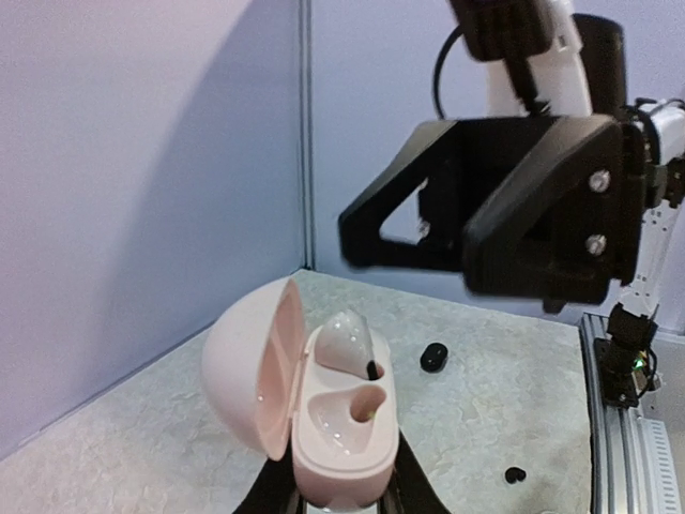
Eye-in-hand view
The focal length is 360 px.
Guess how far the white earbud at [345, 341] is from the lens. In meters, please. 0.079
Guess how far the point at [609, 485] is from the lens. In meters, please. 0.307
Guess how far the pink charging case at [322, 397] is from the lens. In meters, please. 0.070
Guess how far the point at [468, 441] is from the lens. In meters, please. 0.423
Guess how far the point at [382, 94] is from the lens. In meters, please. 0.783
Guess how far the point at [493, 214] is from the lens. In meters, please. 0.078
